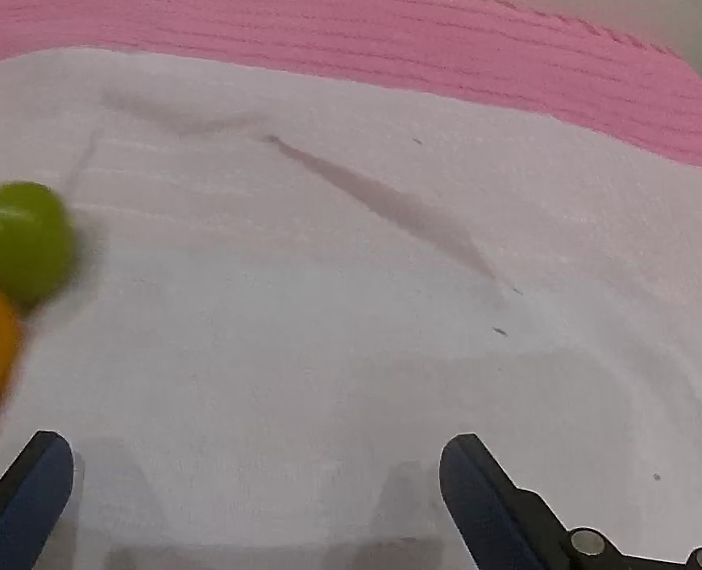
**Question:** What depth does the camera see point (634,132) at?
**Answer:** approx. 0.277 m

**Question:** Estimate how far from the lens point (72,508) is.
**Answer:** approx. 0.103 m

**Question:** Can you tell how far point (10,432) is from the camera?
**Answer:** approx. 0.109 m

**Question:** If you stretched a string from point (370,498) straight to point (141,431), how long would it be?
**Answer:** approx. 0.063 m

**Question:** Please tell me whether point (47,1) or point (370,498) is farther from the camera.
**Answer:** point (47,1)

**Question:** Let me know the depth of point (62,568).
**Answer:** approx. 0.093 m

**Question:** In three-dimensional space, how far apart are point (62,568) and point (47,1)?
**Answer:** approx. 0.356 m

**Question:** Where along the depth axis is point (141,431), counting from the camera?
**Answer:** approx. 0.119 m

